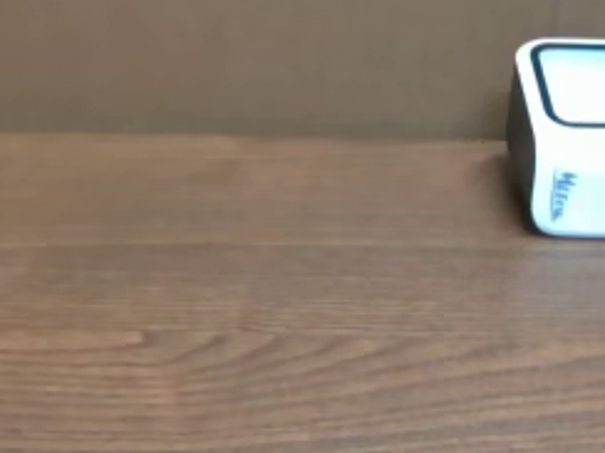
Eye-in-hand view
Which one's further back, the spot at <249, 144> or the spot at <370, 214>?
spot at <249, 144>
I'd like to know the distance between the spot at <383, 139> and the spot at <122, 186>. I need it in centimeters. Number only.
20.4
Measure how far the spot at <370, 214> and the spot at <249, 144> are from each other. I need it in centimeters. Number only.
13.7
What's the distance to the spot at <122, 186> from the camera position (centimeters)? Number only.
55.2
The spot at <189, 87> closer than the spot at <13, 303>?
No.
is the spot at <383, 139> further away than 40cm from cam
Yes.
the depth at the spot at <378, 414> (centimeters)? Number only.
35.9
